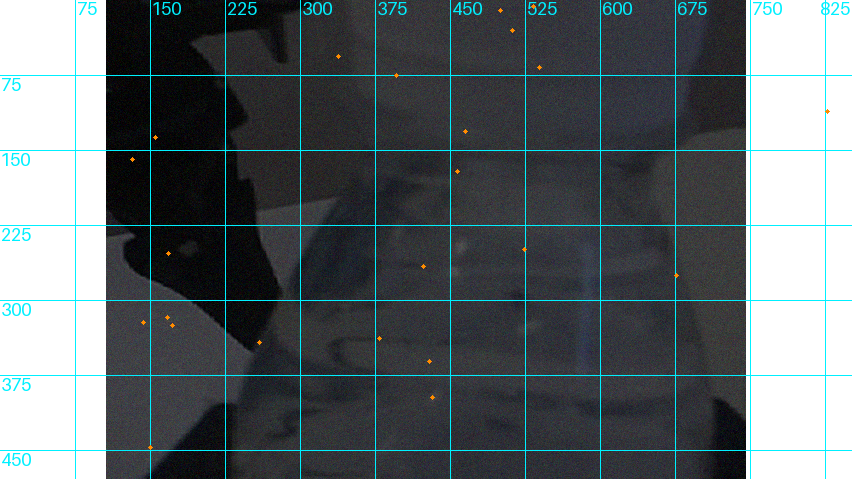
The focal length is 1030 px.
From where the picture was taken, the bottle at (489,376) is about 0.093 m away.
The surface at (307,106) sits 1.420 m from the camera.
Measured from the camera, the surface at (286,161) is 1.468 m away.
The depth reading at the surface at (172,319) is 0.744 m.
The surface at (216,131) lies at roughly 0.444 m from the camera.
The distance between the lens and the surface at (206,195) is 0.444 m.
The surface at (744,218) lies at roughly 0.802 m from the camera.
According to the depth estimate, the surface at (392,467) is 0.092 m from the camera.
